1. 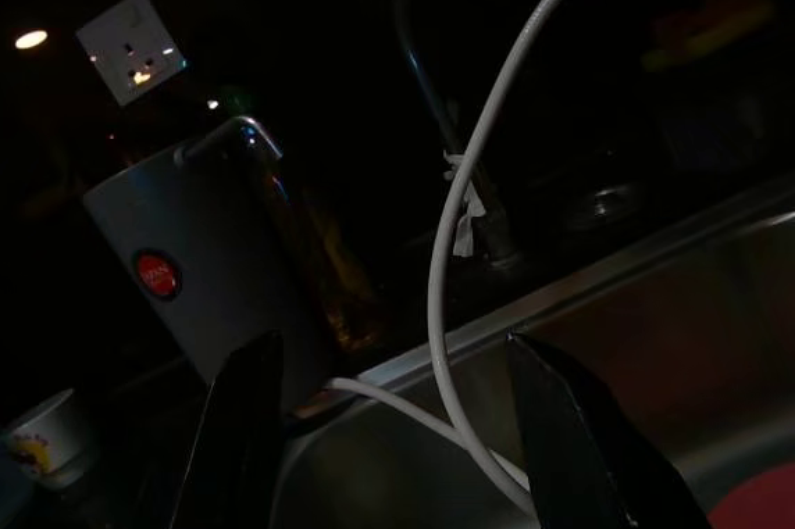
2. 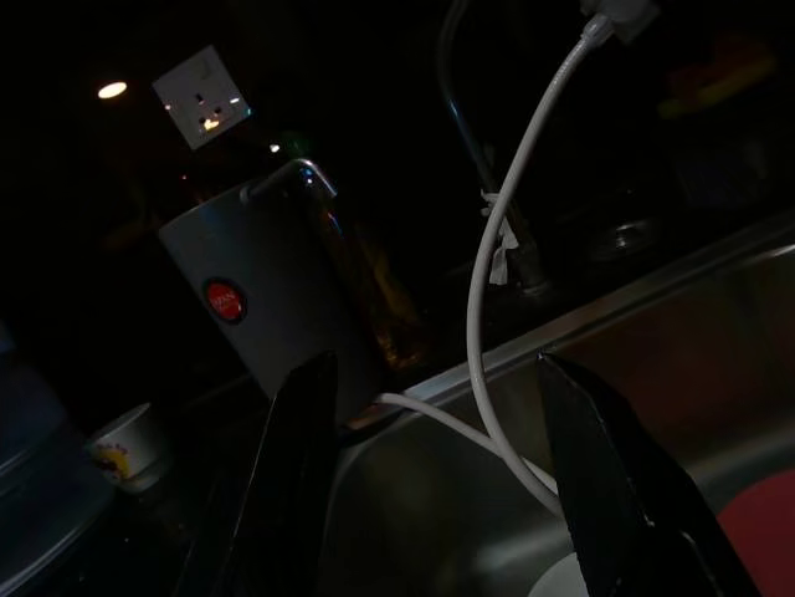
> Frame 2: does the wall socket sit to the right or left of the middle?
Left
